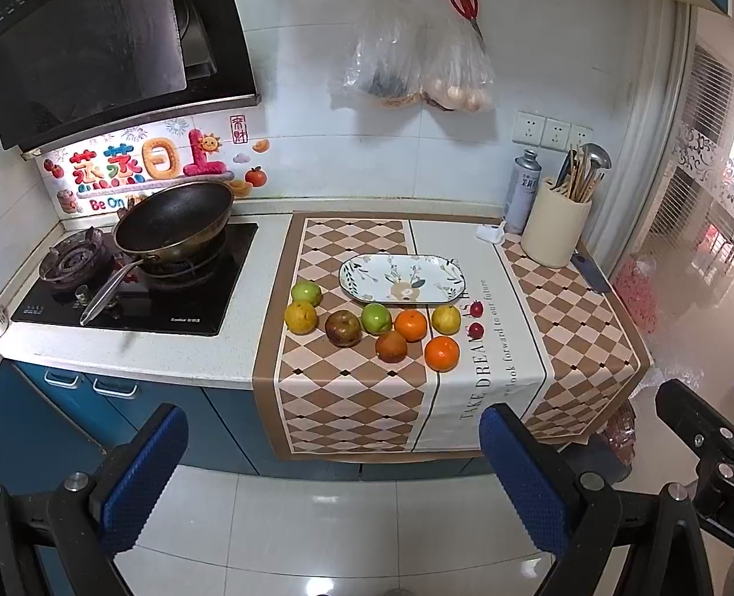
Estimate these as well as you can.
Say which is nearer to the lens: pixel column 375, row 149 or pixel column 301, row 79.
pixel column 301, row 79
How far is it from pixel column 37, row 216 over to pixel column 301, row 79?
40.0 inches
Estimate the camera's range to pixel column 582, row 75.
27.4 inches
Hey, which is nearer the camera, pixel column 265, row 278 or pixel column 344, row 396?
pixel column 344, row 396
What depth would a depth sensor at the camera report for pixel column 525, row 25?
24.4 inches
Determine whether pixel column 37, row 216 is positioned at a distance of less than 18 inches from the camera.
nope
